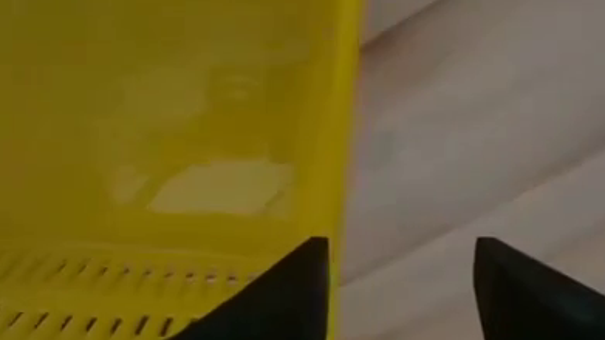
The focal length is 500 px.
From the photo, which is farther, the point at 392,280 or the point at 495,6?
the point at 392,280

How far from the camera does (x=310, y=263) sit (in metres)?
0.09

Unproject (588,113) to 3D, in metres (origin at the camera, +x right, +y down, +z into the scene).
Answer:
(0.185, -0.037, 0.304)

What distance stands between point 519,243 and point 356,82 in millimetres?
159

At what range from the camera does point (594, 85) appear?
29.9 cm

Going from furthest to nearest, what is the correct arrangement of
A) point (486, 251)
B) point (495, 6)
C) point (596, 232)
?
1. point (596, 232)
2. point (495, 6)
3. point (486, 251)

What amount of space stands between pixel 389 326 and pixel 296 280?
0.30m

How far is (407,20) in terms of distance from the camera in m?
0.30

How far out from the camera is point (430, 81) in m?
0.31

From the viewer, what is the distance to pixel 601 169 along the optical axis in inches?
12.36

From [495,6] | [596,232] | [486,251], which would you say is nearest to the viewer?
[486,251]

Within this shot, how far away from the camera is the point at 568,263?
33.6 cm

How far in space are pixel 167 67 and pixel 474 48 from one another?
0.599 ft

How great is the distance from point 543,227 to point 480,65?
0.402ft

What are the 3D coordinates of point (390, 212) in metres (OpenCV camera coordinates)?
(0.060, 0.029, 0.335)

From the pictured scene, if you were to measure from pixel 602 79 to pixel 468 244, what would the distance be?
0.457ft

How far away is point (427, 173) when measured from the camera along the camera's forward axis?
32.6cm

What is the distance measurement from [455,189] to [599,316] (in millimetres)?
269

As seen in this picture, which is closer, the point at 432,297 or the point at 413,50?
the point at 413,50

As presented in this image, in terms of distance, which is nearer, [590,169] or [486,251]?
[486,251]

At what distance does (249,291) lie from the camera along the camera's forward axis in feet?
0.26

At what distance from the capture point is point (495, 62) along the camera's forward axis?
0.987 feet

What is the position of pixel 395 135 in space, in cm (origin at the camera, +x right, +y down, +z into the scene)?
(6.1, -2.2, 32.0)
